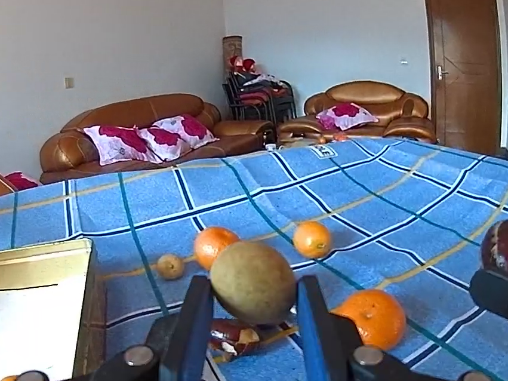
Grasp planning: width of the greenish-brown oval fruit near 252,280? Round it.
around 3 centimetres
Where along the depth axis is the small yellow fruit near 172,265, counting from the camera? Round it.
around 33 centimetres
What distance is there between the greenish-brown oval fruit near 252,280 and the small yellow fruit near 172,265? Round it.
around 24 centimetres
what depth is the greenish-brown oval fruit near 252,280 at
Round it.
around 11 centimetres
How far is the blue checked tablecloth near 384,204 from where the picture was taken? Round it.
around 45 centimetres
